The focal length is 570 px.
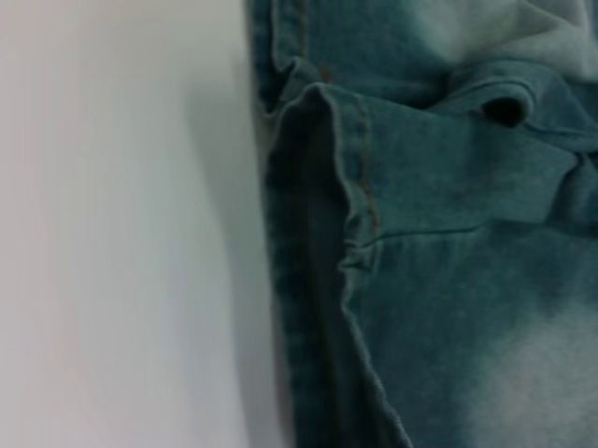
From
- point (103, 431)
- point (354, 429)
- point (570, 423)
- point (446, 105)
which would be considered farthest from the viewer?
point (570, 423)

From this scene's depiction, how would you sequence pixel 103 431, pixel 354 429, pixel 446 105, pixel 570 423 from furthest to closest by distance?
pixel 570 423
pixel 446 105
pixel 354 429
pixel 103 431

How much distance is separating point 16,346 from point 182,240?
0.055 metres

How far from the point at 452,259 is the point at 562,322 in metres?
0.095

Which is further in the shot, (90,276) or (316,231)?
(316,231)

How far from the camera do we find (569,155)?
11.39 inches

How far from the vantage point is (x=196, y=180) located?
0.615 feet

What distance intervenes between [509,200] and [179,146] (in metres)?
0.141

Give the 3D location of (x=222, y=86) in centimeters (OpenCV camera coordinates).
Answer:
(-2.5, -5.0, 20.2)

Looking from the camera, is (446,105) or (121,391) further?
(446,105)

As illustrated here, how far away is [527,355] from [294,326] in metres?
0.129

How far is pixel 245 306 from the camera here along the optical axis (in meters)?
0.188

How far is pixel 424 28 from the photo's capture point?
0.276m

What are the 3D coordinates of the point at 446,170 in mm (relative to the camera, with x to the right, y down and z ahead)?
(63, -24, 236)

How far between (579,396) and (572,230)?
8.2 cm

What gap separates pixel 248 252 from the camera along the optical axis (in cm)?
19.3

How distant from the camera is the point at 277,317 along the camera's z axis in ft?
0.639

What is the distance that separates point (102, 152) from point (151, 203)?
2.1 cm

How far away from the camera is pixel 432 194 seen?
0.221 meters

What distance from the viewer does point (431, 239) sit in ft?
0.695

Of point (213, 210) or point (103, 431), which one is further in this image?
point (213, 210)

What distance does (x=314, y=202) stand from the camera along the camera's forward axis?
8.07 inches

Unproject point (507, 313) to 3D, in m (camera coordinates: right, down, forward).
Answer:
(0.097, 0.039, 0.258)
